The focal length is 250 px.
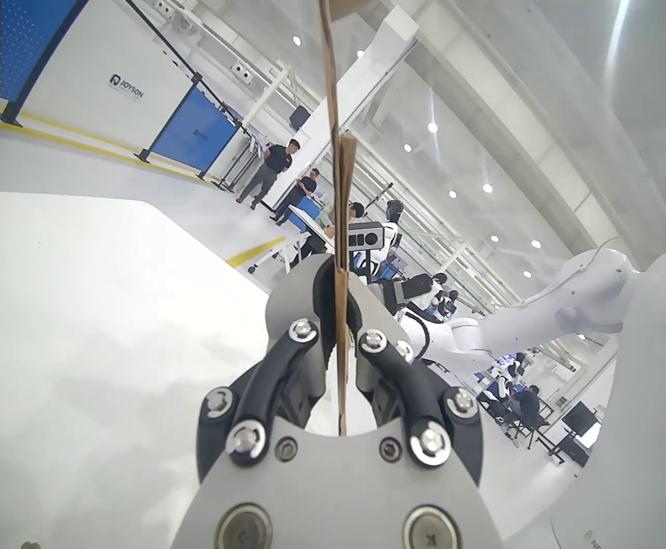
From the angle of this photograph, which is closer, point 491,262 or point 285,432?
point 285,432

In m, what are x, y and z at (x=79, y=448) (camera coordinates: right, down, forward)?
(-0.204, 0.137, 0.175)

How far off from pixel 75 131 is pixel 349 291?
3.000 m

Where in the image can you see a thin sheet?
(337,155)

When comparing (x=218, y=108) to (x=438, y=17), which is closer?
(x=438, y=17)

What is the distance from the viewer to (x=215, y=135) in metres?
3.328

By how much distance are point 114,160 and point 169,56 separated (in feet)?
3.422

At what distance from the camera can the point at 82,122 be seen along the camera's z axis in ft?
5.979

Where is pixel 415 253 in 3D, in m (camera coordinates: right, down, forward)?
(1.711, -0.470, 5.560)

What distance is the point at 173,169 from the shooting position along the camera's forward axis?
3116mm

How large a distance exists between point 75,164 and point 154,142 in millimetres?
1139

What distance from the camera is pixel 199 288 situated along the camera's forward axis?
46.7 centimetres

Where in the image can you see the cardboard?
(337, 291)

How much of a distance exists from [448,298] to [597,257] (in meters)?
3.932

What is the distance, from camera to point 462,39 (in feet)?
8.669

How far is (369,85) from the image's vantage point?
10.074 ft

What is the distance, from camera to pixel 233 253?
247.3cm

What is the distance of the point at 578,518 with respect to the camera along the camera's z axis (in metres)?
0.250

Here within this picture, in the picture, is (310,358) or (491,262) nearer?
(310,358)
